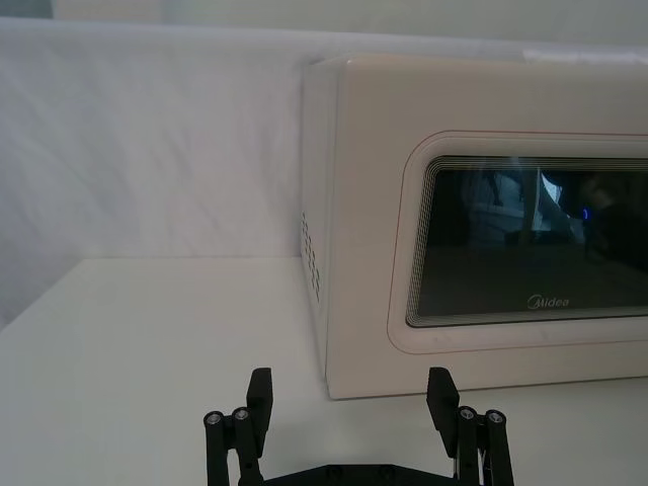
how far apart pixel (551, 328) and pixel (481, 376)
A) 6.4cm
B) 3.6cm
C) 2.0cm
D) 11.4cm
-> A
Who's closer to the camera, pixel (481, 376) or pixel (46, 458)?
A) pixel (46, 458)
B) pixel (481, 376)
-> A
Work out how far pixel (253, 172) is from pixel (46, 458).
A) 36.1cm
B) 20.9cm
-> A
Pixel (551, 328) — depth?
A) 15.3cm
B) 30.4cm
-> B
Pixel (423, 306) or pixel (78, 84), farther from camera?
A) pixel (78, 84)
B) pixel (423, 306)
-> A
the depth at pixel (303, 85)?
A) 47.8cm
B) 192.3cm
C) 95.9cm
D) 385.7cm
-> A
For this image, determine the depth of pixel (253, 172).
A) 31.0cm
B) 52.1cm
-> B
Kindly provide the distance between pixel (303, 85) and pixel (78, 84).
A) 14.9cm
B) 25.6cm
-> B
